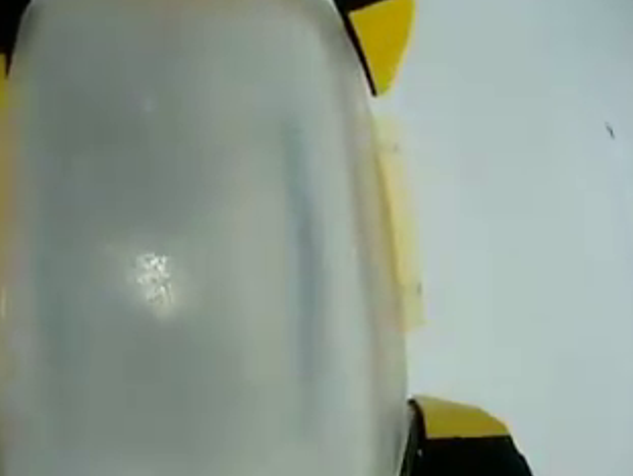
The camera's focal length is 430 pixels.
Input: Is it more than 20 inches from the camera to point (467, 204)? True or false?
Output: False
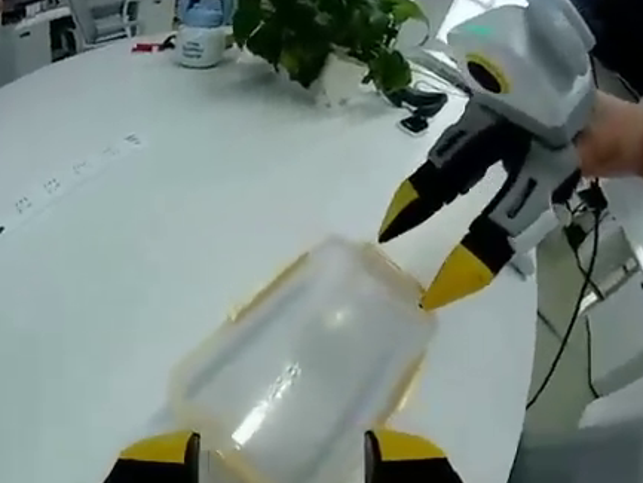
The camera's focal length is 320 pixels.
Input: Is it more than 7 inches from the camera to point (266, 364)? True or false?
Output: True
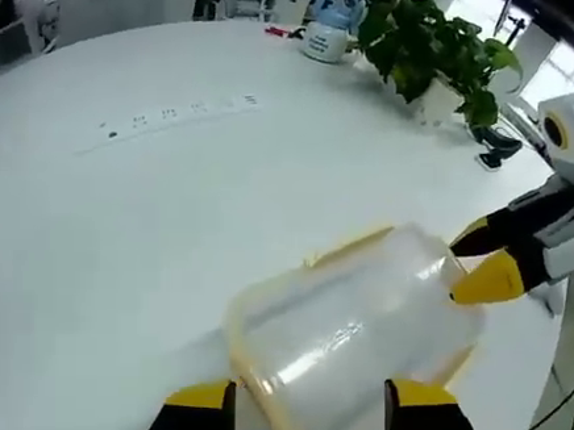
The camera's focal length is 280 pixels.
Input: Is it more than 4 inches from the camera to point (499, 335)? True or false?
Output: True
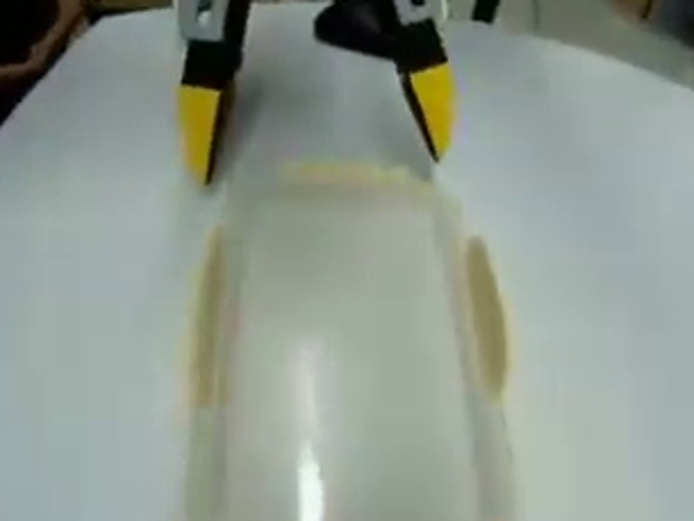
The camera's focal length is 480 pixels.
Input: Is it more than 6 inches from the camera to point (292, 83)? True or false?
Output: True
